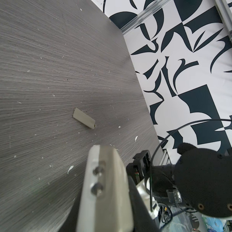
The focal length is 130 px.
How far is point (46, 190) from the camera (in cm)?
18.3
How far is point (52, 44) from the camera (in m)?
0.280
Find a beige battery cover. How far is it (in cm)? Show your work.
Pixel: (84, 120)
Opposite edges: (73, 111), (95, 126)
Span in pixels = √((95 - 73)² + (126 - 111)²) = 27 px
Actual span ≈ 6.2 cm
Depth = focal length × actual span / span in pixels = 130 × 6.2 / 27 = 29.9 cm
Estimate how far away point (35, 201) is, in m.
0.170
